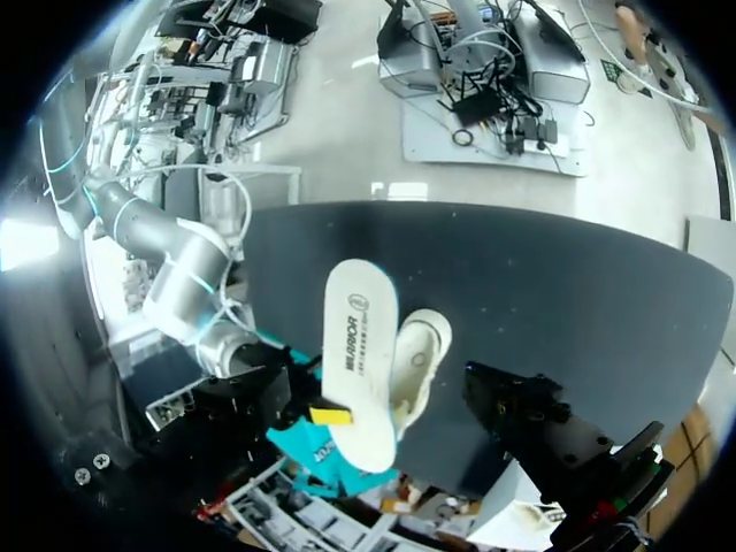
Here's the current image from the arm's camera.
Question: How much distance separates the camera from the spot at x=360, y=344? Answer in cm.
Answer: About 18.6 cm.

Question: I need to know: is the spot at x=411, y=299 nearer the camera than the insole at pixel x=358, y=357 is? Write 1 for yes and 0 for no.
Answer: 0

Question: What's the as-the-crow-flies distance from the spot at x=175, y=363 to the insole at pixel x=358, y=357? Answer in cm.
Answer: About 172.0 cm.

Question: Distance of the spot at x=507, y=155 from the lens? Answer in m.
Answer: About 0.731 m.

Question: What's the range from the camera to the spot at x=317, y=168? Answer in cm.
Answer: About 133.2 cm.

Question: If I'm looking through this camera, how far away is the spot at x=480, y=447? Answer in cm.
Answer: About 37.4 cm.

